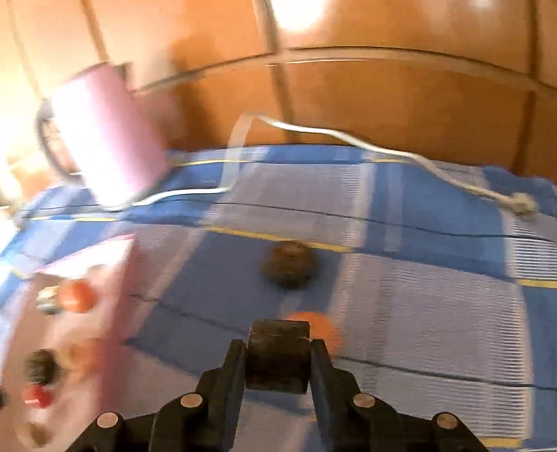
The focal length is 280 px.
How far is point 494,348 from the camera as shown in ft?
0.509

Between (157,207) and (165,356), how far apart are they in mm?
245

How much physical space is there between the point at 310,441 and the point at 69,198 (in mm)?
740

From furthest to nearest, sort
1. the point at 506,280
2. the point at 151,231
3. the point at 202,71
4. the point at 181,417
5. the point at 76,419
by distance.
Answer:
the point at 202,71, the point at 151,231, the point at 506,280, the point at 76,419, the point at 181,417

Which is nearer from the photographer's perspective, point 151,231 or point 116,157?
point 151,231

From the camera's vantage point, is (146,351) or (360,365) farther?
(146,351)

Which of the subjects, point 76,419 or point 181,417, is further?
point 76,419

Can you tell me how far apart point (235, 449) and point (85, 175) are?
45.5 cm

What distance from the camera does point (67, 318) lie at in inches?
9.59

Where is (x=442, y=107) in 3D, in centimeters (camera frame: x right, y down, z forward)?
(23.9, -18.7, 33.8)

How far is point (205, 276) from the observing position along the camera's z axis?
10.34 inches

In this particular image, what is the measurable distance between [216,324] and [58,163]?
1.345 feet

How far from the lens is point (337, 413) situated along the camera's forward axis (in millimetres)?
65

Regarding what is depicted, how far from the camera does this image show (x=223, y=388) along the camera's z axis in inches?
2.96

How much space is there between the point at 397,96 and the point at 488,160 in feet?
0.586

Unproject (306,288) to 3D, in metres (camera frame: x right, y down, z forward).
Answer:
(0.025, 0.054, 0.235)

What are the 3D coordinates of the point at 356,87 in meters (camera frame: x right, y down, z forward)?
(0.115, -0.214, 0.376)

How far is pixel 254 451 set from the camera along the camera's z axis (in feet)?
0.436

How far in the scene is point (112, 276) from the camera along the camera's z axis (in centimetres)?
28.2

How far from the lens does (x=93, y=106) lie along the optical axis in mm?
321

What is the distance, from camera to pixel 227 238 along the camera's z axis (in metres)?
0.301

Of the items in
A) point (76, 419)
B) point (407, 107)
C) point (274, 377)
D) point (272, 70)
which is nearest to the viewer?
point (274, 377)

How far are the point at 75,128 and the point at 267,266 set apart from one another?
367 millimetres
